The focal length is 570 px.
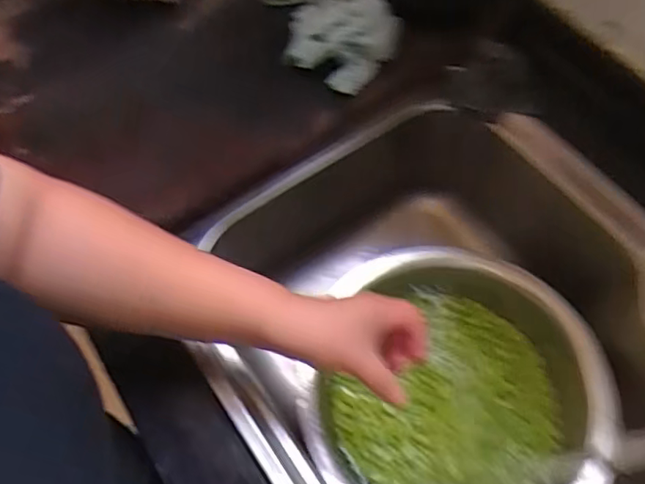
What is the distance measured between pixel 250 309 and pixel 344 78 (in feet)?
0.937

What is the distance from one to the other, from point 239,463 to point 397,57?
426 millimetres

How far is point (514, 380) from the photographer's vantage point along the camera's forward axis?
61.4cm

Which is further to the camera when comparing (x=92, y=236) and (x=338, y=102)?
(x=338, y=102)

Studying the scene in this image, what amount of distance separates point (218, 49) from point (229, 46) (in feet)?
0.043

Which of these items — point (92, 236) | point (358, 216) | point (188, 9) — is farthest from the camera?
point (358, 216)

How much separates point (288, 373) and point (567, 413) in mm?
307

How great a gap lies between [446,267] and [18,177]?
0.442 metres

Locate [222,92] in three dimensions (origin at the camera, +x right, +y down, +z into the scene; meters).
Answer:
(-0.115, -0.172, 0.660)

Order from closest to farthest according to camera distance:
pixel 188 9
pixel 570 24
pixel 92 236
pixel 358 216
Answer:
pixel 92 236, pixel 570 24, pixel 188 9, pixel 358 216

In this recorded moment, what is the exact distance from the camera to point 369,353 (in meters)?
0.439

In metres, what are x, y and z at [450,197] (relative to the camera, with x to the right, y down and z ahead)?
(0.164, -0.057, 0.730)

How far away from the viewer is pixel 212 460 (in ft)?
1.527

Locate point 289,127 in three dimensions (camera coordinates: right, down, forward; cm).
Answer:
(-3.6, -12.9, 64.1)

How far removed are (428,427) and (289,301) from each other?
0.841 ft

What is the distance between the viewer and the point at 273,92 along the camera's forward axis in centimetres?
64.6

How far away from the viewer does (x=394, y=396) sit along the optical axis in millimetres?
446

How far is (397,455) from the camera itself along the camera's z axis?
0.588 metres

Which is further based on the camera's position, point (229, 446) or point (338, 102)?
point (338, 102)

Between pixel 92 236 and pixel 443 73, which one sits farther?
pixel 443 73

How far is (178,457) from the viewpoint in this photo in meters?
0.469

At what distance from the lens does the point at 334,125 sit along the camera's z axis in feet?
2.021

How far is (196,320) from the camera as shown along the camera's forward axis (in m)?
0.430
